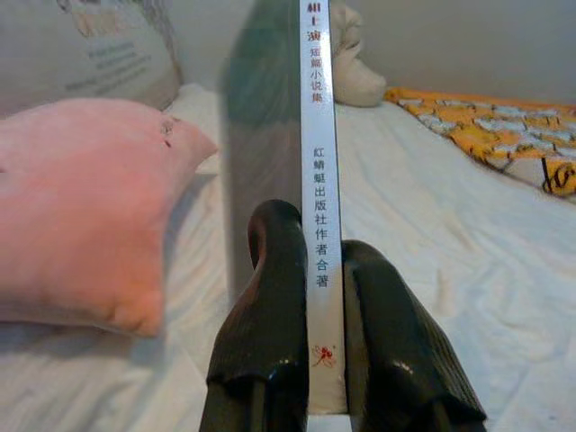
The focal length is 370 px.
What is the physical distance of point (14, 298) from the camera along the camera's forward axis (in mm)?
271

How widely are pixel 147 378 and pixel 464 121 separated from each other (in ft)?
3.594

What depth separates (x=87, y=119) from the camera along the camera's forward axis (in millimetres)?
443

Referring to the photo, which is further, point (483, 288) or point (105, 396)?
point (483, 288)

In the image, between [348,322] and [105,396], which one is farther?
[105,396]

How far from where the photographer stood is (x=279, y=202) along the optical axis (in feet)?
0.332

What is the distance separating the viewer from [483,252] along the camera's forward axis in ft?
1.611

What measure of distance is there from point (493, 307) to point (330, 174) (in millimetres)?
388

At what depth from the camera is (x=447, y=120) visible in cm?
109.7

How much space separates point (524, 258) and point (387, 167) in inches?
12.88

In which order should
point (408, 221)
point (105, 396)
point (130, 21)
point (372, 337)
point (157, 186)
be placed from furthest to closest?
point (130, 21)
point (408, 221)
point (157, 186)
point (105, 396)
point (372, 337)

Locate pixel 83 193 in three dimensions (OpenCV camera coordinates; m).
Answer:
(-0.188, -0.022, 0.328)

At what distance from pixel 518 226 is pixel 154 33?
106.2 centimetres

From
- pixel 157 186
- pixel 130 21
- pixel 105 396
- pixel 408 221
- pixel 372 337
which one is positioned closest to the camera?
pixel 372 337

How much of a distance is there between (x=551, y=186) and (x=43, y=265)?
78.9 cm

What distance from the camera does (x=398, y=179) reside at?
69.5cm

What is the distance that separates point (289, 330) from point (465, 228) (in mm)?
550

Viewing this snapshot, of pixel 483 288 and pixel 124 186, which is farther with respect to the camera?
pixel 483 288

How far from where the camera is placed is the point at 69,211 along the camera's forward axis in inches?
12.24

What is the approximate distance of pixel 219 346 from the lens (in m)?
0.064

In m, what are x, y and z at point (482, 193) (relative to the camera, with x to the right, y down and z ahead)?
(0.349, -0.044, 0.667)

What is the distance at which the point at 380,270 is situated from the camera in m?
0.077

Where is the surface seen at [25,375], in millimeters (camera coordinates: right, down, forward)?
(-216, 128, 296)
